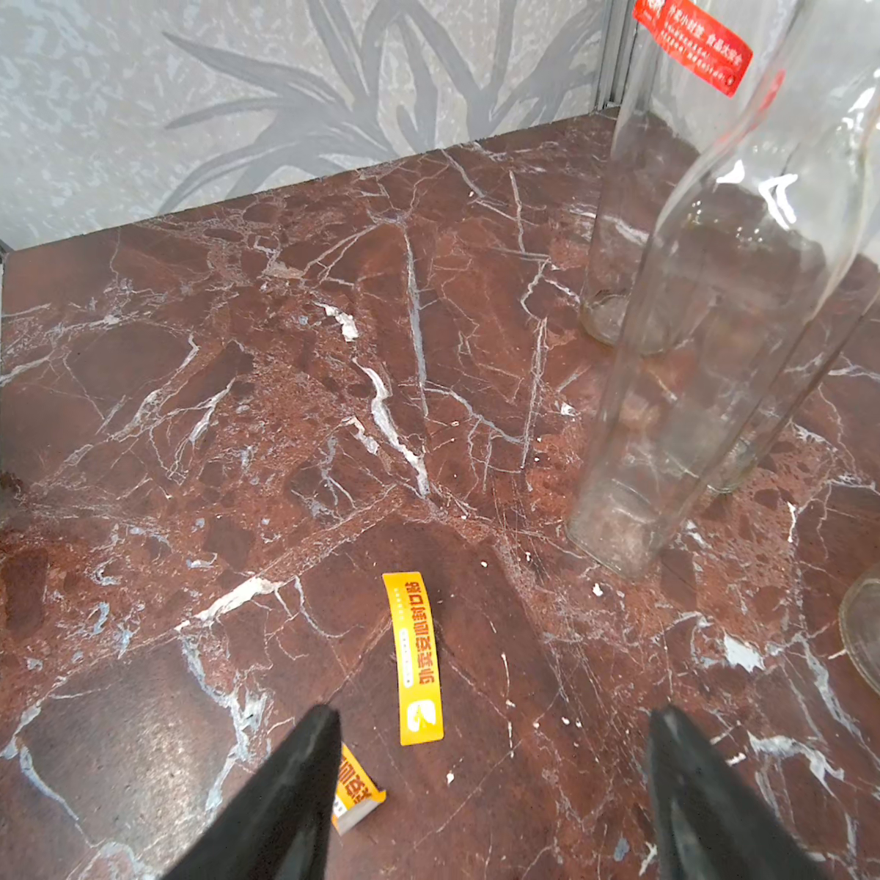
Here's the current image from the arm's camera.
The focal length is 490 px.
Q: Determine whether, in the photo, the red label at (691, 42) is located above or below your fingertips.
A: above
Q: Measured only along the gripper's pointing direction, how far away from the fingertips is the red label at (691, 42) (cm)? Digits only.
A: 22.9
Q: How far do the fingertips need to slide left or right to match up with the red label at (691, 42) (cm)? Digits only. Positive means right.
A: 9.3
